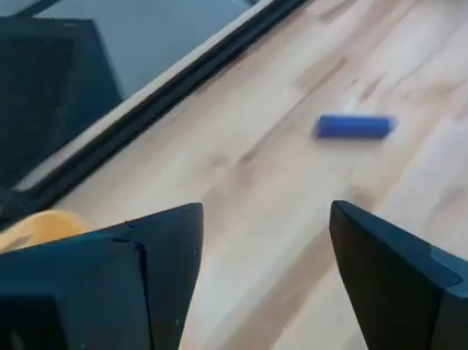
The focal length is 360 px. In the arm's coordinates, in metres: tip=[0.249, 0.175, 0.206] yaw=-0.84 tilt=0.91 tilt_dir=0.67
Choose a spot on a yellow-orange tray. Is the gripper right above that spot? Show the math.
Yellow-orange tray: pixel (23, 229)
Going straight down, the gripper lands at: (228, 316)
Gap right in the picture: about -0.156 m
Gap up in the picture: about 0.051 m
Picture right, in the arm's axes = (cos(yaw), sin(yaw)) = (cos(-0.84), sin(-0.84)) = (0.667, -0.745)
Picture up, in the arm's axes = (-sin(yaw), cos(yaw)) = (0.745, 0.667)
Move = gap right * picture right + gap up * picture up = -0.156 * (0.667, -0.745) + 0.051 * (0.745, 0.667) = (-0.066, 0.150) m
New position = tip + move = (0.249, 0.175) + (-0.066, 0.150) = (0.183, 0.325) m
Length of the move = sqrt((-0.066)^2 + 0.150^2) = 0.164 m
Lined up (within 0.02 m)? 0.164 >= 0.02, so no
